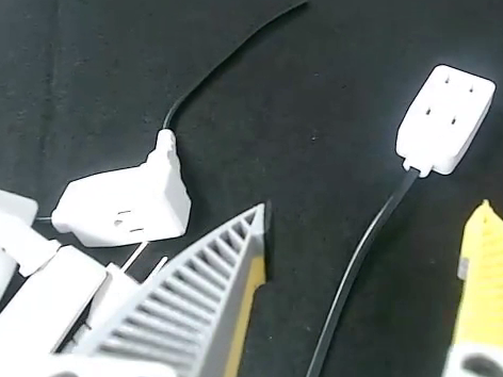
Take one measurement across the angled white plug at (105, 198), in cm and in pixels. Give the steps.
Actual size ≈ 5.9 cm
Endpoints: (52, 212), (182, 180)
Apparent size = √((182 − 52)² + (212 − 180)²) = 134 px
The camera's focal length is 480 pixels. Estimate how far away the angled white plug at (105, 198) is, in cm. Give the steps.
Depth = focal length × actual size ÷ apparent size = 480 × 5.9 ÷ 134 = 21.1 cm
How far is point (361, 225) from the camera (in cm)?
22.8
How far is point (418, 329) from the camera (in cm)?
19.8
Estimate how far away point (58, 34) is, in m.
0.332
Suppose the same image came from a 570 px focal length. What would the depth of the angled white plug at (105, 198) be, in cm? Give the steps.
Depth = focal length × actual size ÷ apparent size = 570 × 5.9 ÷ 134 = 25.1 cm
